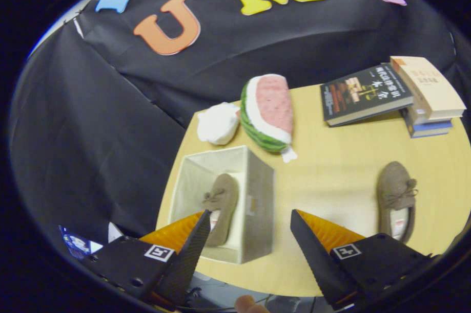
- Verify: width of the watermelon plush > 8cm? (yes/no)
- yes
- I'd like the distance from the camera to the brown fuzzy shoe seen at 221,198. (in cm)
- 39.3cm
